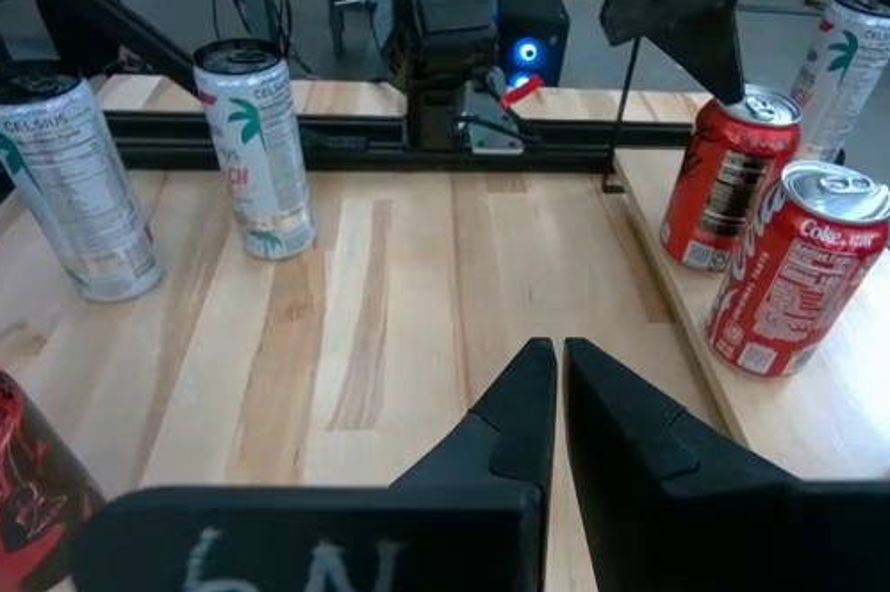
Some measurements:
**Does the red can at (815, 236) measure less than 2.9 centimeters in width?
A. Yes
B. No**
B. No

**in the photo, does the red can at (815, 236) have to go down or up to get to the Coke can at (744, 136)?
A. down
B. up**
B. up

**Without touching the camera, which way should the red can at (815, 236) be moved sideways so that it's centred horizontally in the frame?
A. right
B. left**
B. left

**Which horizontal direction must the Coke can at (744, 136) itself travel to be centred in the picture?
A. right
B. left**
B. left

